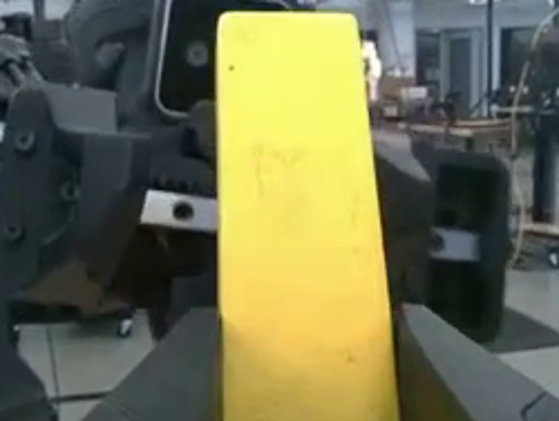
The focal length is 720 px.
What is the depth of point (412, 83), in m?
4.952
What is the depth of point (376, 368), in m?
0.088
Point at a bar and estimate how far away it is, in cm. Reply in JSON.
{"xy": [302, 238], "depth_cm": 11.3}
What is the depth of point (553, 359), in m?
3.167
